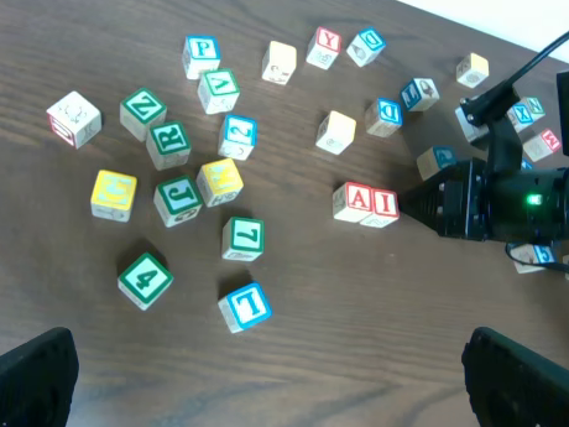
In terms of width, is the cream fish block at (280, 61) larger than 6 cm? Reply YES or NO. NO
Express, in the camera's frame, the shift needed to bring the cream fish block at (280, 61) to the location of the cube at (244, 306): left/right, up/down, forward/back. I need it in cm. 3.2 cm left, 23.6 cm down, 10.8 cm back
